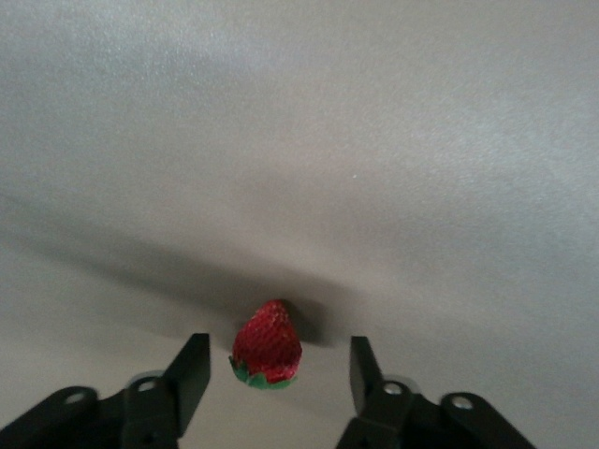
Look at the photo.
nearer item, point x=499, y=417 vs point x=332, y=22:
Point x=499, y=417.
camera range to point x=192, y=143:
15.1 cm.
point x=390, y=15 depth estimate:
13.6 cm.
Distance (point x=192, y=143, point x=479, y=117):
11.8 cm.
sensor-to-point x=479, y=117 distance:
14.5 cm.
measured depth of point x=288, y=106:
14.6 cm.
